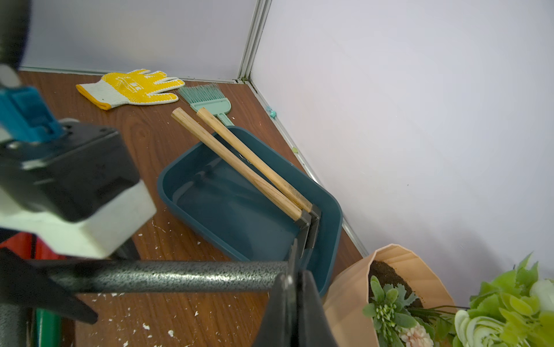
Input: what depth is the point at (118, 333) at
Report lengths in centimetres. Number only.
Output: 26.3
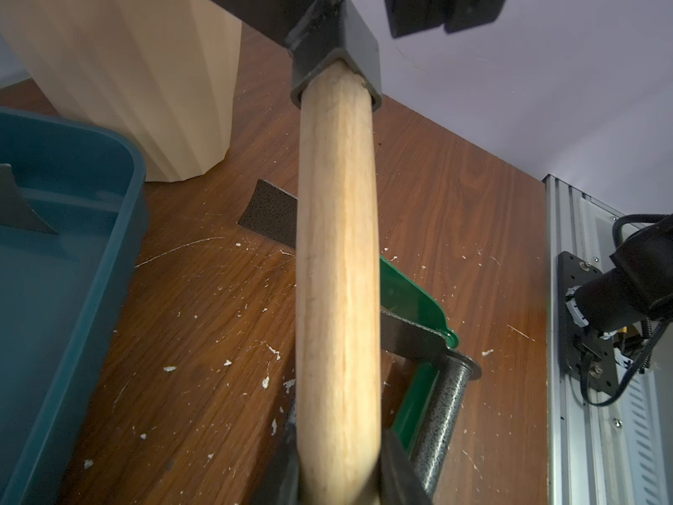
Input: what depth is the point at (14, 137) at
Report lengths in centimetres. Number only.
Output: 24.2
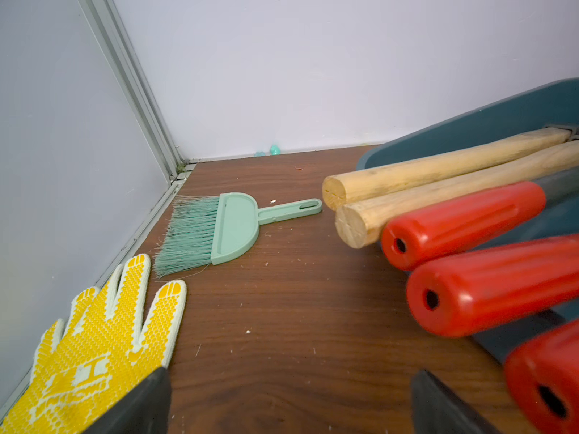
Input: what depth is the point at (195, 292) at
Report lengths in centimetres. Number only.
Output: 23.8
